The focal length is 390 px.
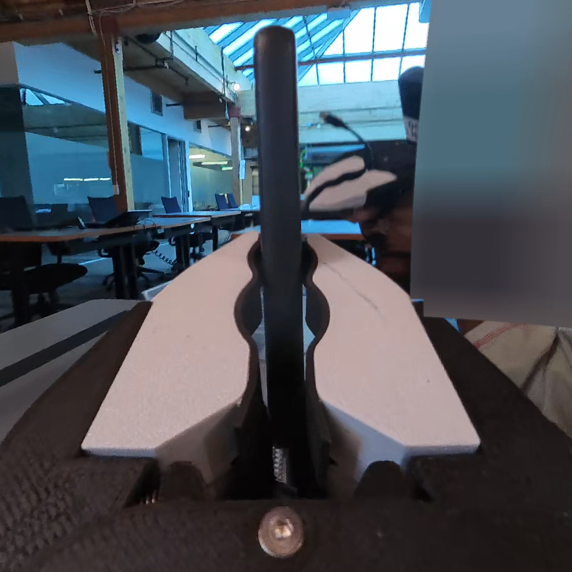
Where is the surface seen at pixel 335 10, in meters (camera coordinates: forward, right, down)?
(3.879, 0.518, -2.874)

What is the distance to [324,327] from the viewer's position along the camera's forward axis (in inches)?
3.60

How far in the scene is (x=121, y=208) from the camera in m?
4.75

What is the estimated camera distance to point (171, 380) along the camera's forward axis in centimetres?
7.6

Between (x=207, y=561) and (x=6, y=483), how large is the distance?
3.5 cm

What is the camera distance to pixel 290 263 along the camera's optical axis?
0.353ft

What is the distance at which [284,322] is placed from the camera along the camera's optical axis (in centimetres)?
11.0

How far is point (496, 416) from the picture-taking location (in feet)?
0.23

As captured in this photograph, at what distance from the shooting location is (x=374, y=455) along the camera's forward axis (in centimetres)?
6.7

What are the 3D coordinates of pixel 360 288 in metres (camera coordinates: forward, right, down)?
(0.098, 0.019, 0.000)

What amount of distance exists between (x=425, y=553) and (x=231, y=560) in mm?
24

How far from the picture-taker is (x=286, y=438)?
4.47 inches

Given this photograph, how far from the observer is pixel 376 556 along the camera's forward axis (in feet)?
0.16

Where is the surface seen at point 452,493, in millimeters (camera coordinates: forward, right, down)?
(59, 25, 30)

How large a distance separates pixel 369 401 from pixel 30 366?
0.62 m
